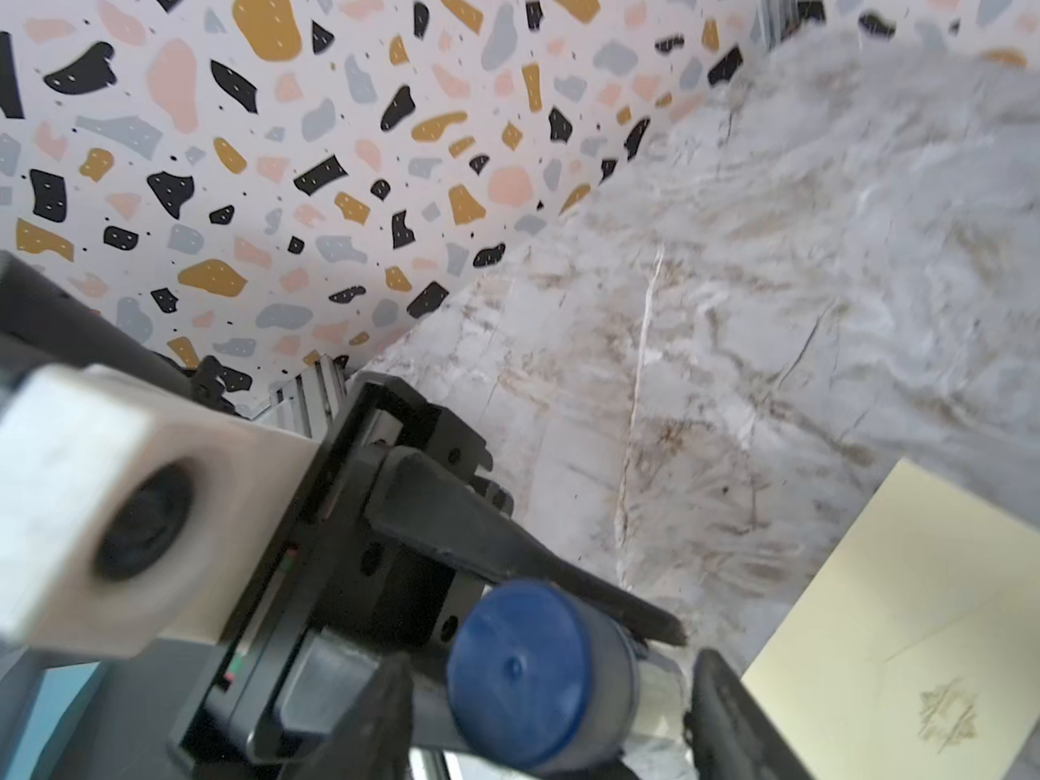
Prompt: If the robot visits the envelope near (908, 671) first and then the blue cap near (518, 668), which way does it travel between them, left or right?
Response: Left

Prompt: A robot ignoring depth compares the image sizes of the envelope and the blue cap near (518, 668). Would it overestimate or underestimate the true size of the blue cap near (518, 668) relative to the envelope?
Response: Overestimate

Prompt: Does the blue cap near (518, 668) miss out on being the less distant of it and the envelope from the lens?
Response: No

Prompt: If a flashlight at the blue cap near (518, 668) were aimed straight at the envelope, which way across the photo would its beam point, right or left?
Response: Right

